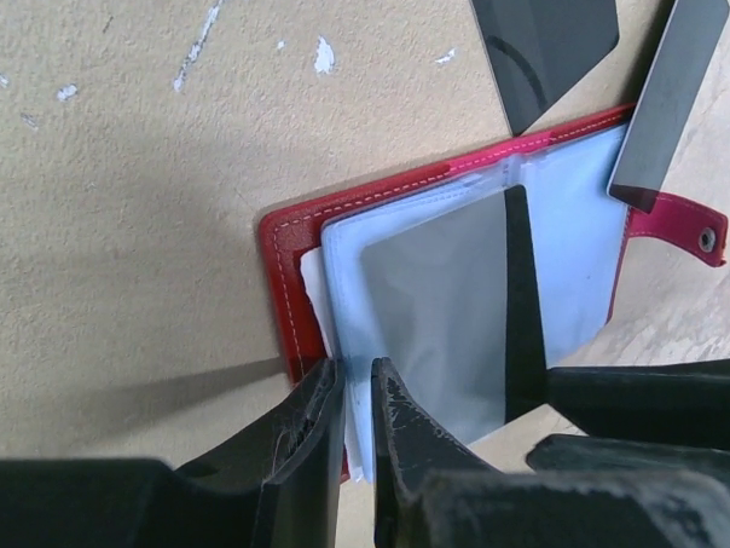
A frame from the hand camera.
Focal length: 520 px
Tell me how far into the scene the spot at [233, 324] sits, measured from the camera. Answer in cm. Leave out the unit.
13.7
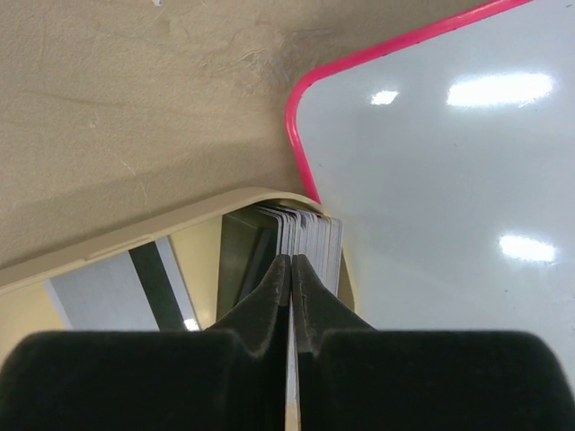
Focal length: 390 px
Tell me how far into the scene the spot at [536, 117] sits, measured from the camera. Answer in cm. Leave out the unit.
16.0
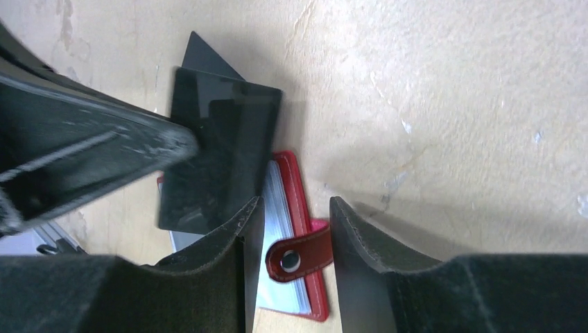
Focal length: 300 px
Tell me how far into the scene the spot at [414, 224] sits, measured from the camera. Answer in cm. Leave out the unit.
13.7
